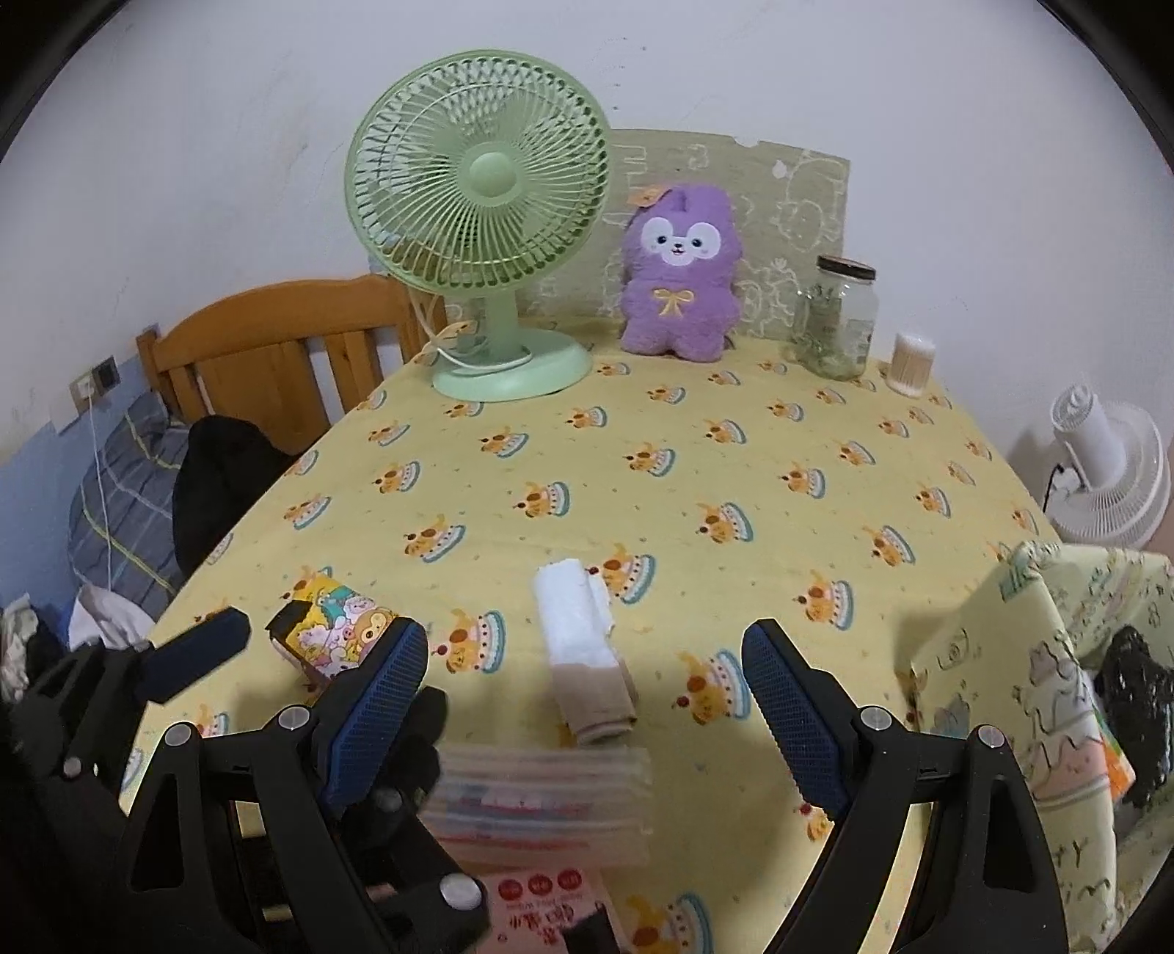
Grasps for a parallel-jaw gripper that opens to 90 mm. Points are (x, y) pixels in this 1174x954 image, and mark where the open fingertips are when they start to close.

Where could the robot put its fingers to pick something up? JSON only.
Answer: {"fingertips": [[524, 663], [638, 642]]}

